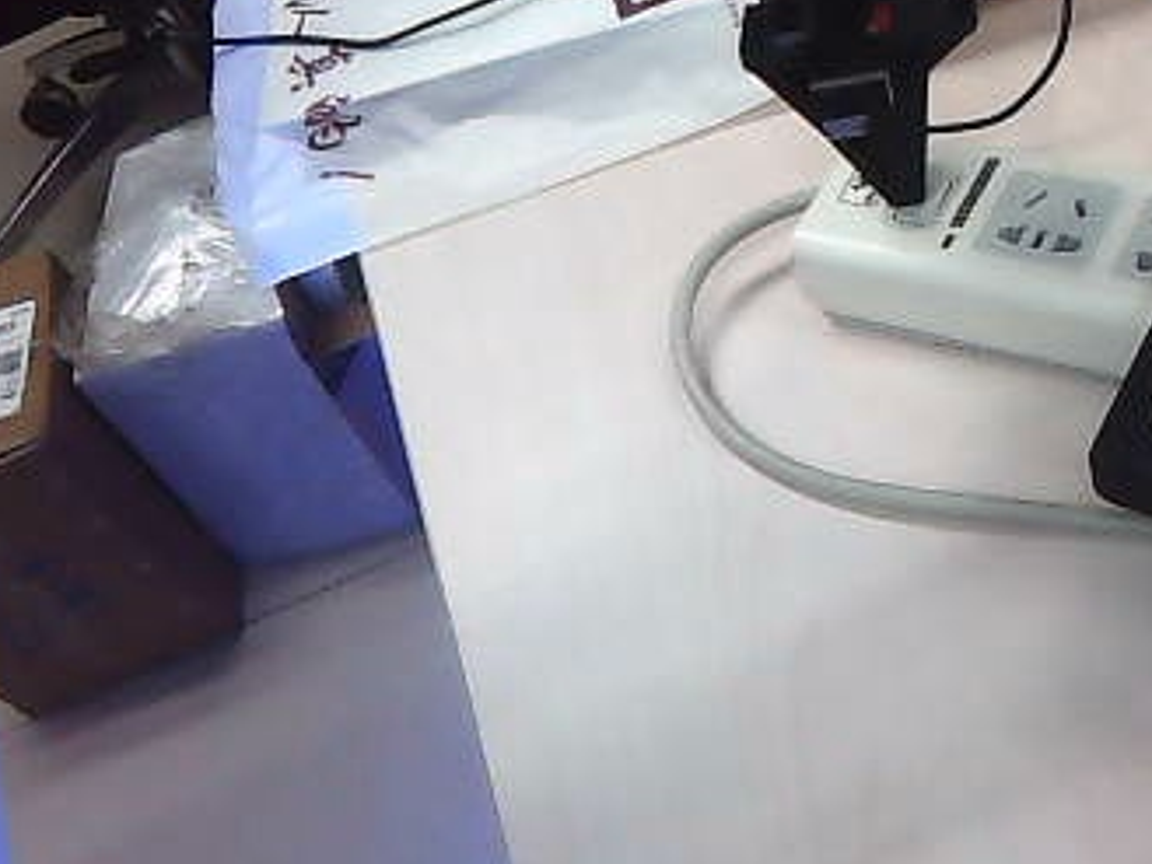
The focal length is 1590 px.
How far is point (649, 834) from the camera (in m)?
0.393
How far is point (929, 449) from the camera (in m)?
0.452
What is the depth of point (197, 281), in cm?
139.8
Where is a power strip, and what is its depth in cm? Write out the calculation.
Position in the image: (1031, 260)
Opposite edges: (974, 346), (1015, 154)
Size in pixels = sqrt((1015 - 974)**2 + (346 - 154)**2) = 196 px
Physical size ~ 5.9 cm
Distance from the camera = focal length * physical size / size in pixels = 1590 * 5.9 / 196 = 47.9 cm
